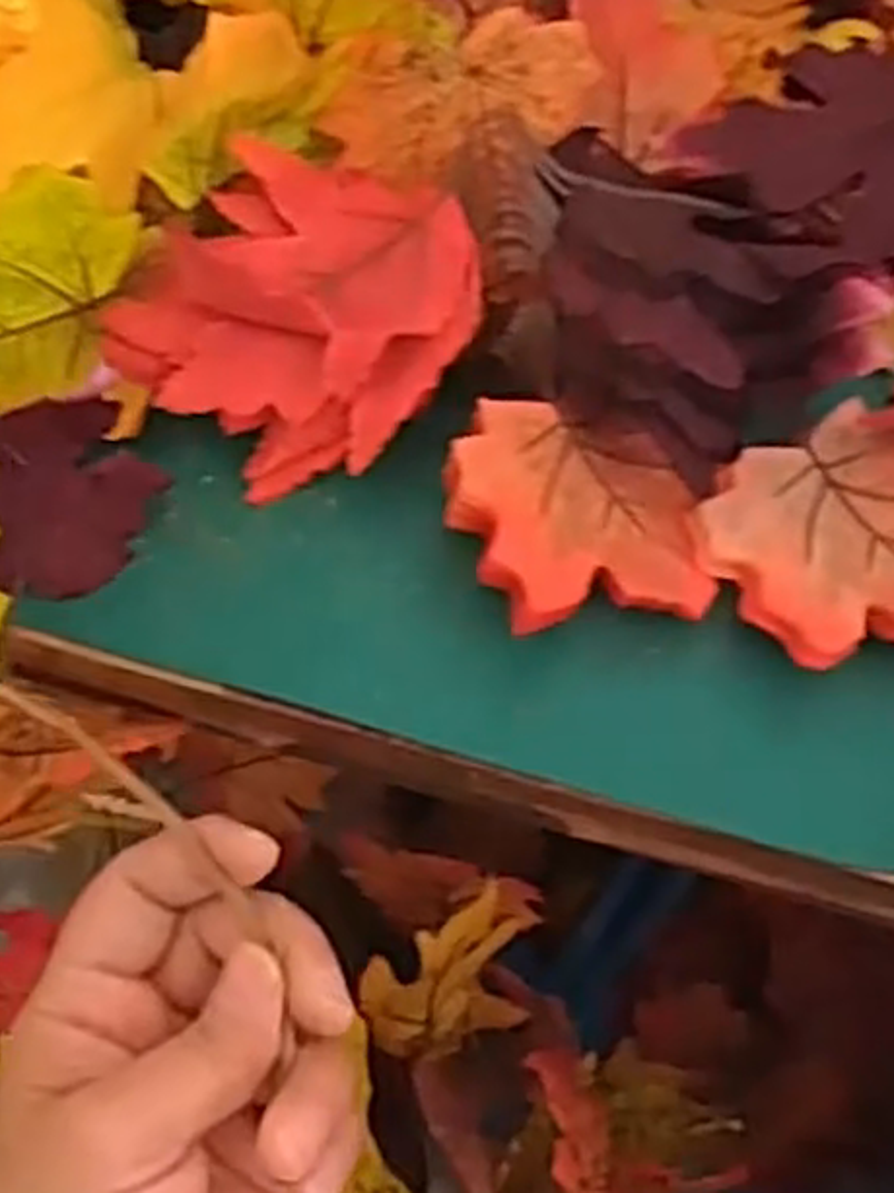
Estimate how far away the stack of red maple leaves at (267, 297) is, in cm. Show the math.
Opposite edges: (465, 215), (244, 496)
Real size ≈ 10.8 cm
Size in pixels = √((465 - 244)² + (496 - 215)²) = 357 px
Focal length ≈ 1350 px
Distance = focal length · real size / size in pixels = 1350 · 10.8 / 357 = 40.8 cm
